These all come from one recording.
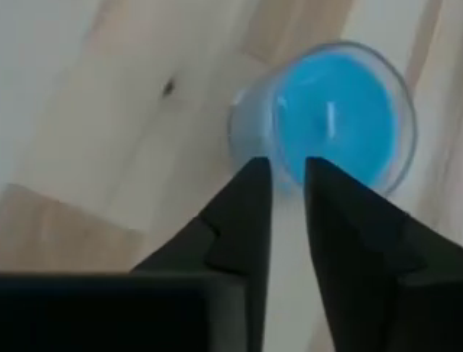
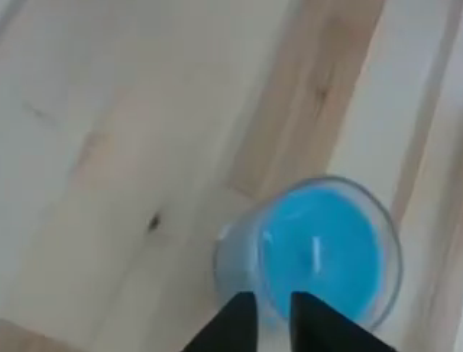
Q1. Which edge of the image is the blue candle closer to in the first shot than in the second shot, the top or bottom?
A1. Top

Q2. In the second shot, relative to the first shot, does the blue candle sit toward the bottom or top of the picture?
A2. Bottom

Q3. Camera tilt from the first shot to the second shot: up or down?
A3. Up

